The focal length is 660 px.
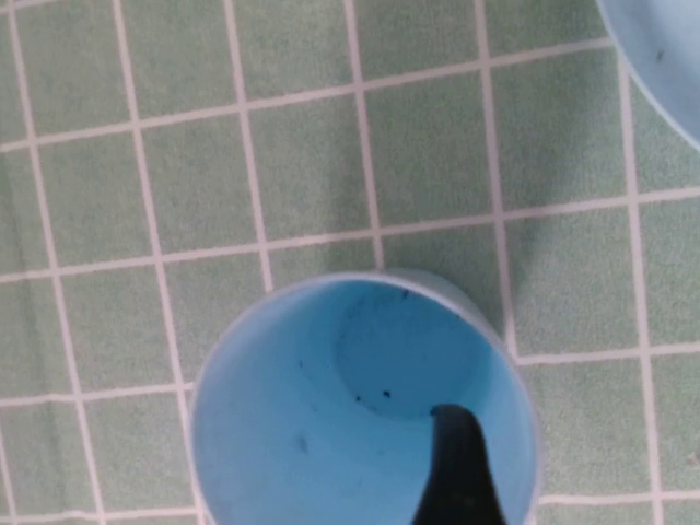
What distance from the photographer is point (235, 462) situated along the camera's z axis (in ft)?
0.53

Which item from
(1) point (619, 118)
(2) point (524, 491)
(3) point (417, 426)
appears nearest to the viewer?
(2) point (524, 491)

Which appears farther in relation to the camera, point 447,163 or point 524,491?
point 447,163

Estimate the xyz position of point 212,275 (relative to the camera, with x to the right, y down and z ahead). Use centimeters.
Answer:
(-4.5, 0.2, 22.9)

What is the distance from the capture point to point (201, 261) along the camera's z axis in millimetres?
230

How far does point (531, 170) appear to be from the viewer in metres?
0.20

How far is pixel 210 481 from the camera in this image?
15.1cm

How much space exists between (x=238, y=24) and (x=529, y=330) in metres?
0.14

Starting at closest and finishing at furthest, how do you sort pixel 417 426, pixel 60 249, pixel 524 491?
1. pixel 524 491
2. pixel 417 426
3. pixel 60 249

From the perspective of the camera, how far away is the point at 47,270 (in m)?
0.24

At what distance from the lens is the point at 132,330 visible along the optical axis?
23.9cm

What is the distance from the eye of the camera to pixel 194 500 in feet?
0.80

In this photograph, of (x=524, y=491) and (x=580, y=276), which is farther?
(x=580, y=276)

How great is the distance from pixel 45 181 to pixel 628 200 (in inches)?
7.68

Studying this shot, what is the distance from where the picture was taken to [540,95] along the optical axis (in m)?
0.20

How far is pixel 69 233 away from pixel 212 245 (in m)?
0.05

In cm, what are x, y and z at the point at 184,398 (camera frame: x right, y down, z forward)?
(-5.7, 4.6, 23.9)

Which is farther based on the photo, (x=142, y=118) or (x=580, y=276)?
(x=142, y=118)

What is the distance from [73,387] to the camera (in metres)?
0.25

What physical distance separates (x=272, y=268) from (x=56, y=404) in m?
0.10

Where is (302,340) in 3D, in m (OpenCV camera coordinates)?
(-0.012, 0.021, 0.197)

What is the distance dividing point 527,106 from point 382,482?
0.396 ft

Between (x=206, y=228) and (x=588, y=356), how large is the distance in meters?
0.13
